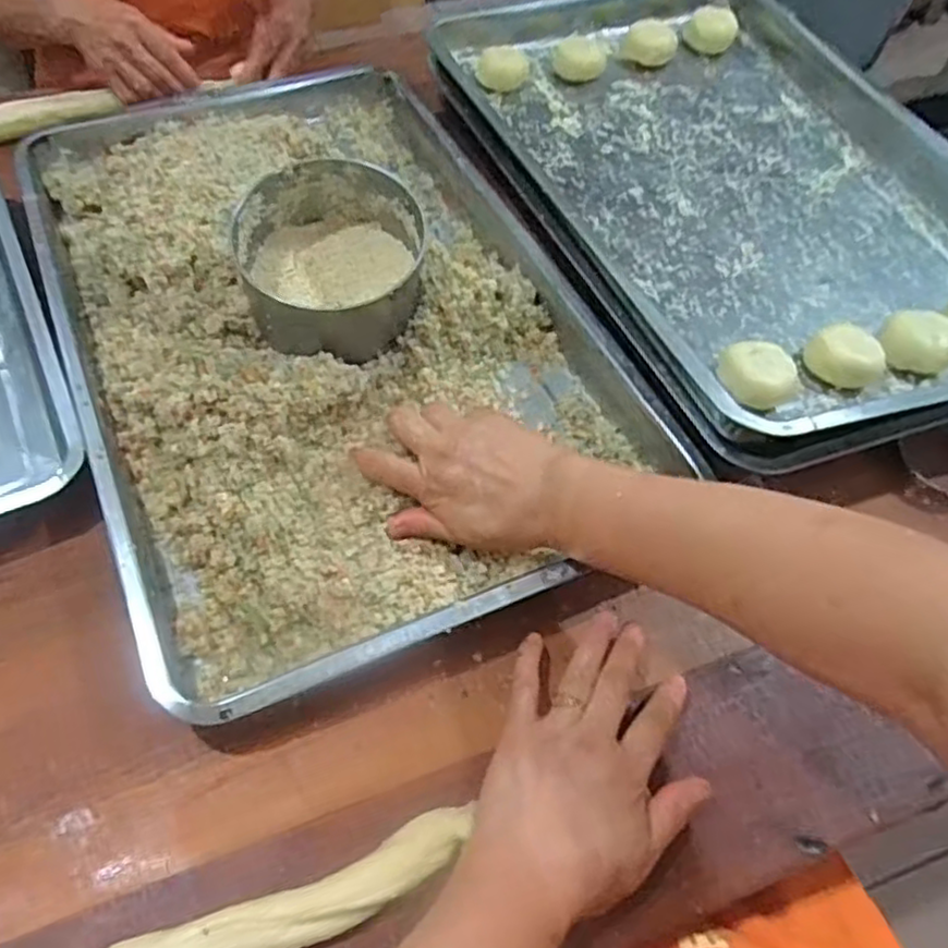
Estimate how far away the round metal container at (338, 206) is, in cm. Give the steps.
Endpoints: (347, 159), (347, 362)
Actual span ≈ 15.5 cm
Span in pixels = 362 - 159 = 203 px
Focal length ≈ 730 px
Distance from the camera = focal length × actual span / span in pixels = 730 × 15.5 / 203 = 55.7 cm
